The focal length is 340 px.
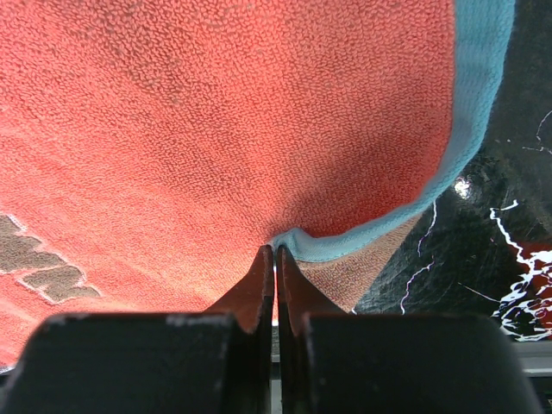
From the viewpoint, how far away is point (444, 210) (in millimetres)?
140

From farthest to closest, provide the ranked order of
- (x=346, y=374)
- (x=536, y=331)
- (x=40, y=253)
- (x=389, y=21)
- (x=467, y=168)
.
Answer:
(x=536, y=331) → (x=40, y=253) → (x=467, y=168) → (x=389, y=21) → (x=346, y=374)

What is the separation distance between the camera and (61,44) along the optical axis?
0.102 m

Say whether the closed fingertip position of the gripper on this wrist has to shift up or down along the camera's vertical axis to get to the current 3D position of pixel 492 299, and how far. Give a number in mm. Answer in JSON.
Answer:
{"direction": "down", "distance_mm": 29}

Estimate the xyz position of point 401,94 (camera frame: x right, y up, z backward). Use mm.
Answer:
(40, 38, -111)

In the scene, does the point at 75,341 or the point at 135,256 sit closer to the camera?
the point at 75,341

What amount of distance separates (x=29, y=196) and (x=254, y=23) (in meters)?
0.118

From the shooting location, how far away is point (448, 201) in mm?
136

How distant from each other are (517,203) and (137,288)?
0.189 metres

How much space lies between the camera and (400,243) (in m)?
0.154

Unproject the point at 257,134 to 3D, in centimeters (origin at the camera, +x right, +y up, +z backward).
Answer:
(-0.8, 2.8, -12.3)

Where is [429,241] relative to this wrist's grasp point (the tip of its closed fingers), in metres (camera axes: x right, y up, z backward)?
(0.070, 0.005, -0.004)

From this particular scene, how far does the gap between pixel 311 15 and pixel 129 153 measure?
81 mm

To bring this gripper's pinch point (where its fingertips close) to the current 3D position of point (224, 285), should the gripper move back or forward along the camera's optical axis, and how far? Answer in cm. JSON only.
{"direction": "forward", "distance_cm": 3.6}

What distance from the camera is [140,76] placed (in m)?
0.109

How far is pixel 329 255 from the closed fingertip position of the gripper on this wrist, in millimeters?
27

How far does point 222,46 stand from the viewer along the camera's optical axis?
0.104m

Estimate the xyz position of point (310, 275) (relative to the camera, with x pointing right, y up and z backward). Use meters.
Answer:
(0.016, -0.033, -0.171)

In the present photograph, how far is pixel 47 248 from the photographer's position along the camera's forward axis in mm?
165

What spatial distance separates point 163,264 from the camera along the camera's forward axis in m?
0.173

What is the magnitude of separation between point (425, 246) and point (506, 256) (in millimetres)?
40

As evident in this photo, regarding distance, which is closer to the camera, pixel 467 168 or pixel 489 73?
pixel 489 73

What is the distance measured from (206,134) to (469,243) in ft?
0.407

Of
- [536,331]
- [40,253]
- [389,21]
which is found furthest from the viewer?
[536,331]

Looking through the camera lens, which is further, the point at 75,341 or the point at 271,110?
the point at 271,110

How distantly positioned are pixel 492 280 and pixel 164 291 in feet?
0.572

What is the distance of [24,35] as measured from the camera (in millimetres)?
100
